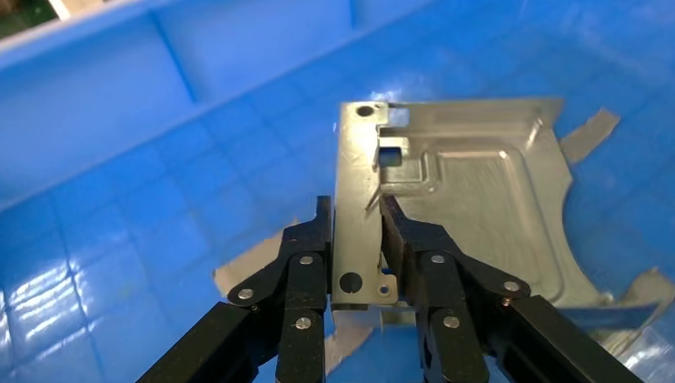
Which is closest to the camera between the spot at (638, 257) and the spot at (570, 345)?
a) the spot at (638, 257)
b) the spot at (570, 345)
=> b
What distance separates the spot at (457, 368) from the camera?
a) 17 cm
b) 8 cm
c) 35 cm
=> b
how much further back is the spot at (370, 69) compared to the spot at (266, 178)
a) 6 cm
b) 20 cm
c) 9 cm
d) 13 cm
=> a
